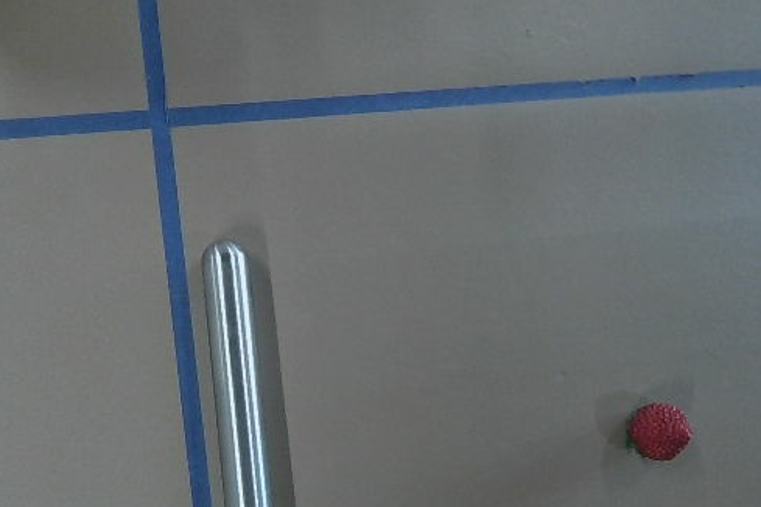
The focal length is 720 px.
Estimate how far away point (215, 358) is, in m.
0.370
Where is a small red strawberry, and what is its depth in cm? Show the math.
Position in the image: (659, 430)
Edge pixels: (639, 450), (679, 411)
Apparent size = √((679 - 639)² + (450 - 411)²) = 56 px
Physical size ≈ 3.0 cm
Distance = focal length · physical size / apparent size = 720 · 3.0 / 56 = 38.6 cm
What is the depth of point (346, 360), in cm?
39.2
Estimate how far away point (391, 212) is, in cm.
39.4
